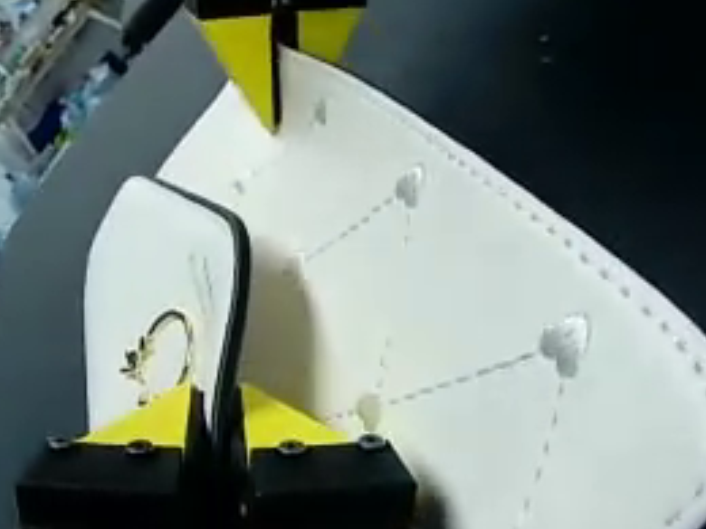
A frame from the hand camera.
What distance separates the small gold clasp near x=156, y=348 from the camera in mm? around 159 millimeters
Could you estimate how far pixel x=142, y=107 is from the camera in mm? around 517 millimeters
Compute the depth of pixel x=316, y=145 in camera coordinates. [mm] around 154 millimeters
